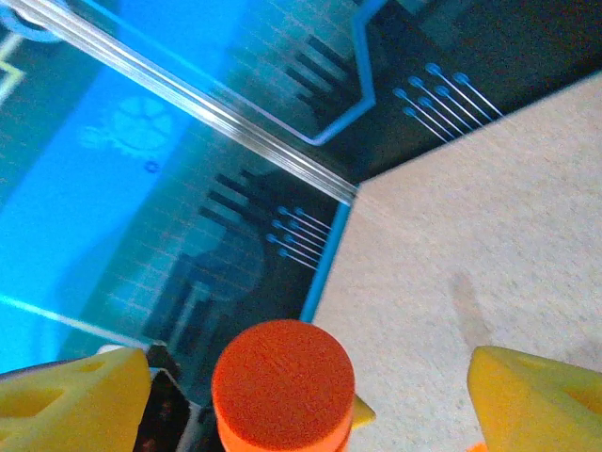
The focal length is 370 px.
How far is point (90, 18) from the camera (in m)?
0.724
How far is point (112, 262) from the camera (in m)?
0.694
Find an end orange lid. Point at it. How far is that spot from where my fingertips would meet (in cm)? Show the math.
Where the fingertips would meet: at (307, 366), depth ≈ 9.3 cm
End orange lid: at (283, 385), depth ≈ 12.7 cm
Forward = object depth - fingertip depth = 12.7 - 9.3 = 3.4 cm
Right of the fingertips ≈ -0.8 cm
Down from the fingertips ≈ 1.9 cm
Distance = sqrt(forward^2 + right^2 + down^2) = sqrt(3.4^2 + (-0.8)^2 + 1.9^2) = 4.0 cm
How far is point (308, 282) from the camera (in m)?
0.872
